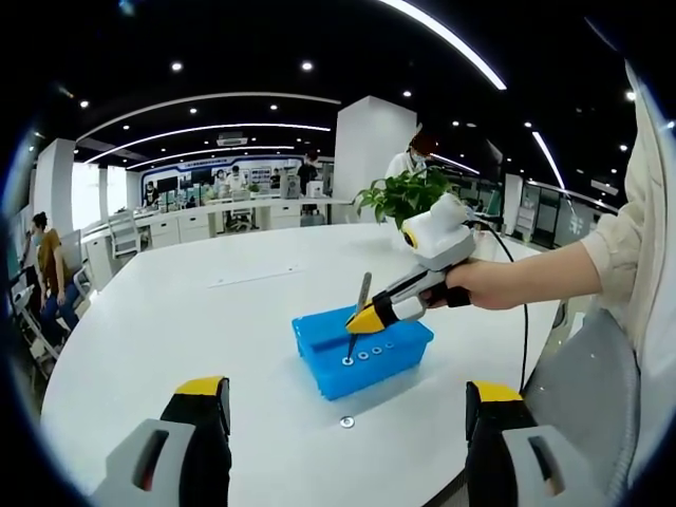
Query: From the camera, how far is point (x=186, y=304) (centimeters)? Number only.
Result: 39.3
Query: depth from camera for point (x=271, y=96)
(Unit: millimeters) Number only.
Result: 2801
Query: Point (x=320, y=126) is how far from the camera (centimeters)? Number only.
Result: 403.5
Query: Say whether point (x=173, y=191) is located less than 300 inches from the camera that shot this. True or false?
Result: true
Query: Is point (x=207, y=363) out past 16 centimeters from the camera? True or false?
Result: true
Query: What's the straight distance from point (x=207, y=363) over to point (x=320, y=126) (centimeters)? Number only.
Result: 505.1
